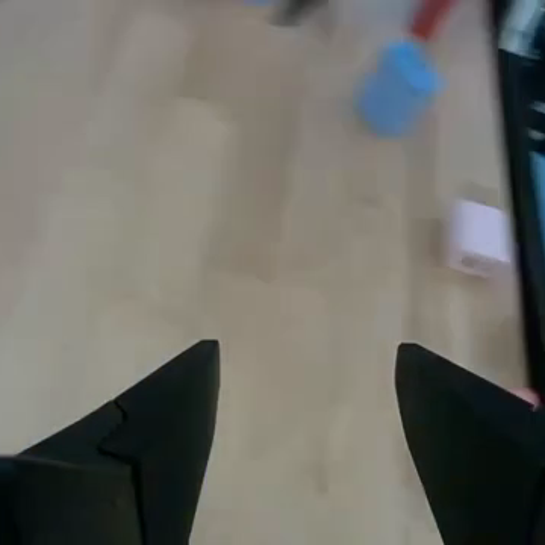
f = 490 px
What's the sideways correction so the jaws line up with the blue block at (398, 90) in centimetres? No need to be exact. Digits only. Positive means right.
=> 9
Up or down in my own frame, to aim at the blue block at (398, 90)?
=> up
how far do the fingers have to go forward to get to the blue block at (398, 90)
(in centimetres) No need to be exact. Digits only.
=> 28
